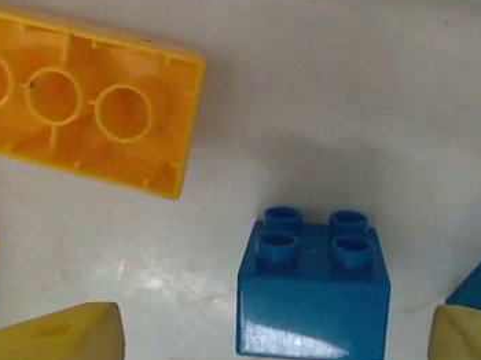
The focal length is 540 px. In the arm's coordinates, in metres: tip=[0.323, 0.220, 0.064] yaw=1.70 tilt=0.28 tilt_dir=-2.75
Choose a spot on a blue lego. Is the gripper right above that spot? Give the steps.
Blue lego: pixel (314, 280)
Going straight down, the gripper lands at: (283, 285)
Gap right in the picture ≈ 0.006 m
Gap up in the picture ≈ 0.001 m
Picture right, in the arm's axes = (cos(yaw), sin(yaw)) = (cos(1.70), sin(1.70)) = (-0.129, 0.992)
Picture up, in the arm's axes = (-sin(yaw), cos(yaw)) = (-0.992, -0.129)
Move = gap right × picture right + gap up × picture up = 0.006 × (-0.129, 0.992) + 0.001 × (-0.992, -0.129) = (-0.002, 0.006) m
Goal = tip + move = (0.323, 0.220) + (-0.002, 0.006) = (0.321, 0.226) m
Length of the move = √((-0.002)² + 0.006²) = 0.006 m
Lined up (within 0.02 m)? 0.006 < 0.02, so yes
